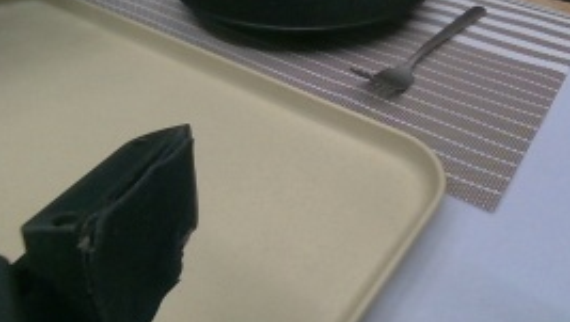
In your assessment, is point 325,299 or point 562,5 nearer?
point 325,299

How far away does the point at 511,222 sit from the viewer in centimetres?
20.0

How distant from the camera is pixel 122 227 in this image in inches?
2.82

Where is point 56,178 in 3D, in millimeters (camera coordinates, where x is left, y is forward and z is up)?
(107, 235, -7)

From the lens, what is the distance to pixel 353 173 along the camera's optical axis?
0.742 ft

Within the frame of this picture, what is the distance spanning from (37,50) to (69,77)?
0.049 metres

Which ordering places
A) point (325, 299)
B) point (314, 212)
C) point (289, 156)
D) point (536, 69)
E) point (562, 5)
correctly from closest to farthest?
point (325, 299) < point (314, 212) < point (289, 156) < point (536, 69) < point (562, 5)

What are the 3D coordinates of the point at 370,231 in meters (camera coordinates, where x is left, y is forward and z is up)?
(-0.037, 0.200, -0.030)

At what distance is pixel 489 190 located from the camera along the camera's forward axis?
21.5 centimetres

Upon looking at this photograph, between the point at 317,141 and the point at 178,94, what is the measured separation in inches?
3.66

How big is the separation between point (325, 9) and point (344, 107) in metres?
0.118

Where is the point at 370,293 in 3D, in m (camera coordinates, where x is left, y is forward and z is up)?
(-0.031, 0.167, -0.047)

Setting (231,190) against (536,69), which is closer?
(231,190)

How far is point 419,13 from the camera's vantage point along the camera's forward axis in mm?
363

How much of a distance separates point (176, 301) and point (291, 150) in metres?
0.093

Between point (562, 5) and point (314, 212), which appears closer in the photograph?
point (314, 212)

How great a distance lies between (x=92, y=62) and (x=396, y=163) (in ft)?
0.688

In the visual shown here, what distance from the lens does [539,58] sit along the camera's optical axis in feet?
1.000

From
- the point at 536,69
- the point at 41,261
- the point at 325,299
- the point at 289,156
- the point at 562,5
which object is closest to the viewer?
the point at 41,261

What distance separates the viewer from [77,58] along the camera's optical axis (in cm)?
32.0

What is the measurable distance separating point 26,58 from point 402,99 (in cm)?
24.6

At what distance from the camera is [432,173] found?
211 millimetres

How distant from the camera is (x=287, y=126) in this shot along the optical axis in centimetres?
25.5
